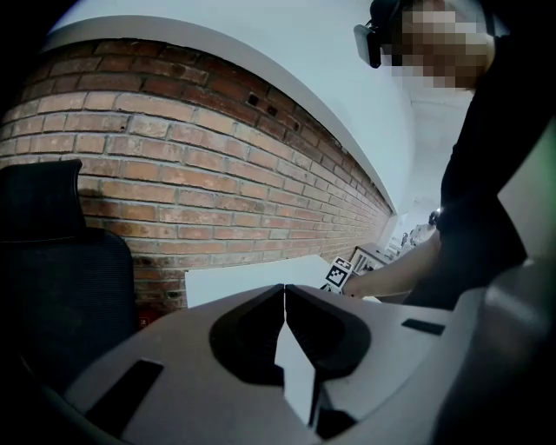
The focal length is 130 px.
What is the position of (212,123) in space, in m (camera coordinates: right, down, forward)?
(-0.196, -0.283, 0.300)

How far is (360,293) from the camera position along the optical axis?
1.071 feet

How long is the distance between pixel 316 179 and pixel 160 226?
67.4cm

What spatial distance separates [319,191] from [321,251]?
503mm

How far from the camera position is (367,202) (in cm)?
118.4

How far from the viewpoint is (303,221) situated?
69.8 centimetres

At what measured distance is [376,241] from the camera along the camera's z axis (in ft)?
7.654

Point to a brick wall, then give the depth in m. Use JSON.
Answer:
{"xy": [173, 173], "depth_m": 0.296}

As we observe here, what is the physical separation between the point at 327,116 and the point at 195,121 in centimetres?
42.8

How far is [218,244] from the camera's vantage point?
0.464 metres

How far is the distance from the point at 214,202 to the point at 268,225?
24.7 cm

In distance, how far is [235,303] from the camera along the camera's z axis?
0.241 feet

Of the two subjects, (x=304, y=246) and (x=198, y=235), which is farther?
(x=304, y=246)

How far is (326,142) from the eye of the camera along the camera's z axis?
57.0cm

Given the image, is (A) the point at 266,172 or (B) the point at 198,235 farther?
(A) the point at 266,172

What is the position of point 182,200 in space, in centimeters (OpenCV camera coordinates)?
(-29.5, -6.5, 33.7)

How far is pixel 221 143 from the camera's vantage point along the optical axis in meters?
0.340

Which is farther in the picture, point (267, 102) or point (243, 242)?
point (243, 242)
